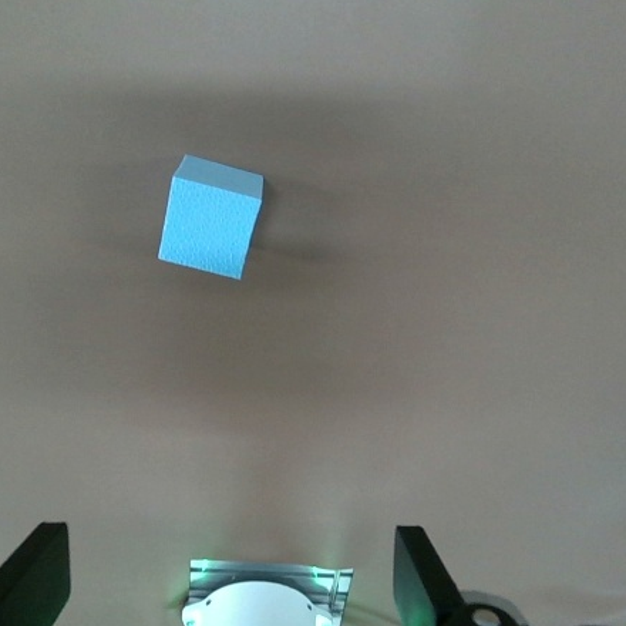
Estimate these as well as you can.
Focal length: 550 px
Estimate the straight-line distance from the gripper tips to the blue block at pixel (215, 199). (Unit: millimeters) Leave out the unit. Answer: 248
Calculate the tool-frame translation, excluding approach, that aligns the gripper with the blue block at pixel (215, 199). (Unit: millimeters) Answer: left 25 and up 128
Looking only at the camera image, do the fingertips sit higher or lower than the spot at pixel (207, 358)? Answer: lower
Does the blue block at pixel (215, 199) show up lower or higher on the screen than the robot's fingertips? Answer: higher
